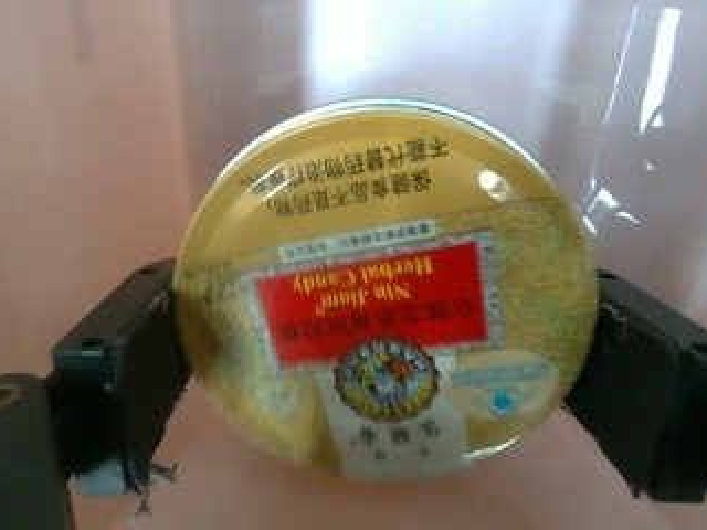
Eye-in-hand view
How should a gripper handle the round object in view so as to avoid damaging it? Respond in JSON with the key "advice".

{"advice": "Grip it by opposite sides of its rim with moderate, even pressure, so that it neither dents, slips nor comes open."}

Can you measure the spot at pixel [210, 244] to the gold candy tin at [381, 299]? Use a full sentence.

The estimated distance from the gold candy tin at [381, 299] to the spot at pixel [210, 244] is 2.9 cm.

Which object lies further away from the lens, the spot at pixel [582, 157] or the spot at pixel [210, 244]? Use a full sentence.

Of the spot at pixel [582, 157] and the spot at pixel [210, 244], the one farther from the camera is the spot at pixel [582, 157].

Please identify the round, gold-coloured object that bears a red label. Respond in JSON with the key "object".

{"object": "a tin of Nin Jiom Herbal Candy"}

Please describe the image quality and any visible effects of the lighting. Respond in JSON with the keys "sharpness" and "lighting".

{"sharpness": "somewhat soft, with limited fine detail", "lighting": "bright, with glare and reflections on shiny surfaces"}

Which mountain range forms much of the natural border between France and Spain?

The Pyrenees form much of the natural border between France and Spain.

